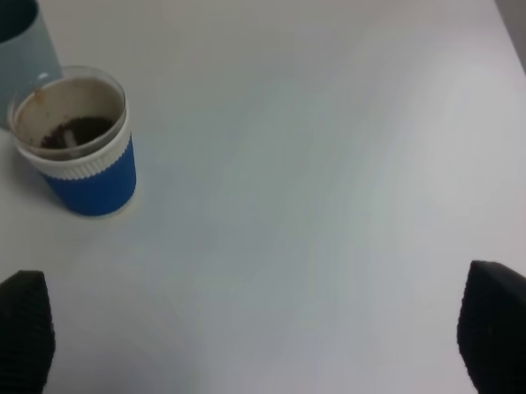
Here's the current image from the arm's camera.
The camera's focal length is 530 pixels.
### In the wrist view, how should the gripper be shifted to sit in line with the teal cup near (5,46)?
Left by 17.1 cm and up by 1.9 cm

### How far does the hand have to reach forward to get level with the teal cup near (5,46)?
~29.5 cm

